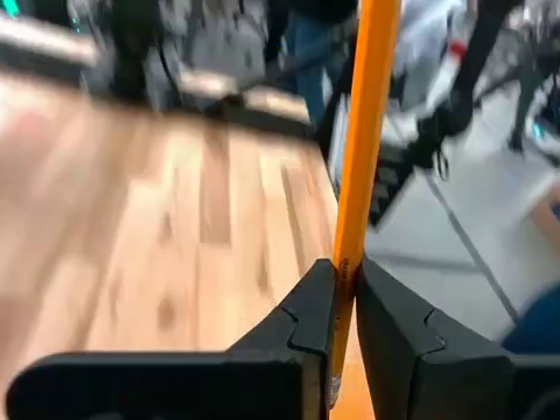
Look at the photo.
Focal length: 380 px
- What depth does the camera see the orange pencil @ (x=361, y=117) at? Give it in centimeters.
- 8.1 centimeters
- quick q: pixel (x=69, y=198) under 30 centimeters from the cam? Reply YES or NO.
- NO
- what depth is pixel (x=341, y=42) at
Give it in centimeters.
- 62.8 centimeters
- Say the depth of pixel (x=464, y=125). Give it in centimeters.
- 75.7 centimeters
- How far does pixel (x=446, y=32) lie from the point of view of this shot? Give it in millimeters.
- 2017 millimeters
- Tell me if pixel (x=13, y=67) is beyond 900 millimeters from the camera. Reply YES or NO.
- NO
